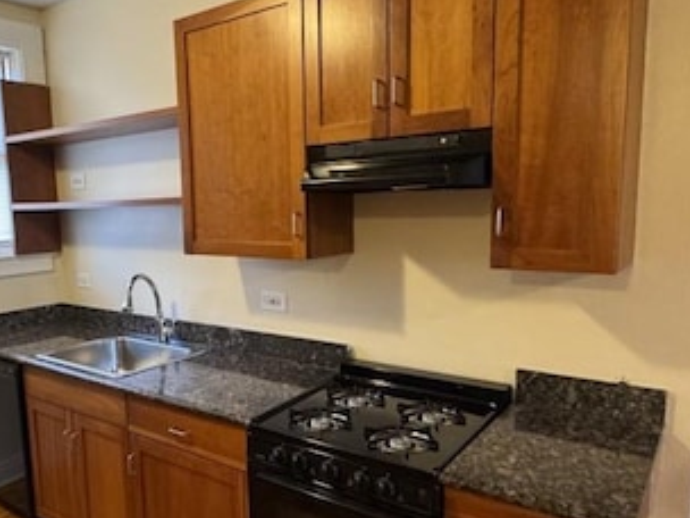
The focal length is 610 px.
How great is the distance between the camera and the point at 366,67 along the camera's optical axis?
1873 mm

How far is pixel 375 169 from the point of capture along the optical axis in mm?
1839

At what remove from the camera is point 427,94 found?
1795 millimetres

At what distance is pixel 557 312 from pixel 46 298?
272cm

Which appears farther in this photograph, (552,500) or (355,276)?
(355,276)

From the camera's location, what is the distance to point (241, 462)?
75.4 inches

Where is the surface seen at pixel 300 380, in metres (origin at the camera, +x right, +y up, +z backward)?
(-0.19, -0.47, -2.31)

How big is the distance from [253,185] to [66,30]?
6.03 feet

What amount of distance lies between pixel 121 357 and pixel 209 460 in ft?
3.94

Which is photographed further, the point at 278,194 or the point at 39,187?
the point at 39,187

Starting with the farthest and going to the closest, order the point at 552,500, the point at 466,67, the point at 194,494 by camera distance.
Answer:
the point at 194,494 → the point at 466,67 → the point at 552,500

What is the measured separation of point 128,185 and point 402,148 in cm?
171

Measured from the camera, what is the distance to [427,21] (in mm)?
1782

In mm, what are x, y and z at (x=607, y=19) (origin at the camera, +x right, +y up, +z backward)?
(598, 557, -1568)

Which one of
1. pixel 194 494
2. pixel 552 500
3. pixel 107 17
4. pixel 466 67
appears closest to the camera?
pixel 552 500

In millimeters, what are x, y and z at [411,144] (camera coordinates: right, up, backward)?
(175, 323, -1817)

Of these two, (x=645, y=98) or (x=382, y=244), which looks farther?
(x=382, y=244)

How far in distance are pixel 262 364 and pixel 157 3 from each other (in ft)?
5.65

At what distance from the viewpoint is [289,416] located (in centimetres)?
192

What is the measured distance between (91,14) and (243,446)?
2.39 metres

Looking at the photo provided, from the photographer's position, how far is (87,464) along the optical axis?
239 centimetres

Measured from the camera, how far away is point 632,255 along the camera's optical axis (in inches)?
73.1

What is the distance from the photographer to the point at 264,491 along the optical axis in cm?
185
